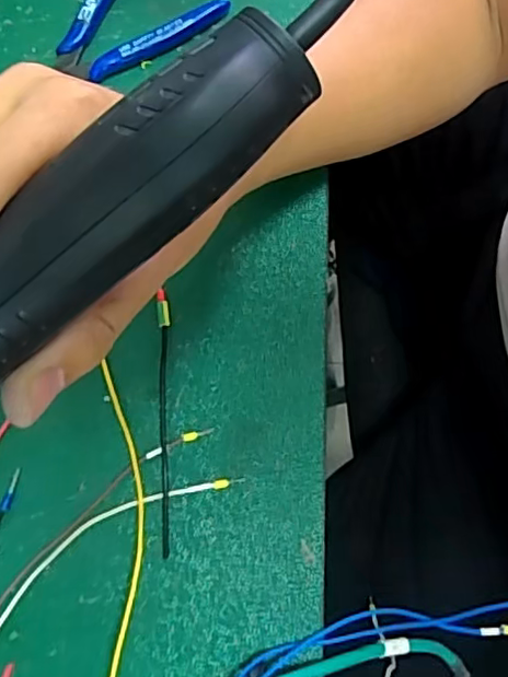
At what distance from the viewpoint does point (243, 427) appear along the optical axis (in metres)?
0.322

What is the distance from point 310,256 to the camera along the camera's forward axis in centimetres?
32.8

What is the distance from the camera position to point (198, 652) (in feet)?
1.031

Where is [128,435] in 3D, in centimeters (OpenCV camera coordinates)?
(-5.7, 3.9, 32.3)

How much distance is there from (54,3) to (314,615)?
35.8 centimetres

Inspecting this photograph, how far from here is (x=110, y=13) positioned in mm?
354

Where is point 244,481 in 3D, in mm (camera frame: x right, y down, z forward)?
(-2, 60, 319)

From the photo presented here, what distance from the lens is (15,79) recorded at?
178 millimetres

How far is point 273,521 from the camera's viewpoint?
31.8 centimetres

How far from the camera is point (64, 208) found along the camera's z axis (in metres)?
0.151

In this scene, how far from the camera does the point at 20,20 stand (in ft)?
1.192

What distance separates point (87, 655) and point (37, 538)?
5.2 centimetres

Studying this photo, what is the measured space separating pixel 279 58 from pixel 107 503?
9.21 inches

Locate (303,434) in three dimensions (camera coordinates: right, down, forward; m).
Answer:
(0.026, 0.040, 0.321)

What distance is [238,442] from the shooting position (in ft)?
1.053
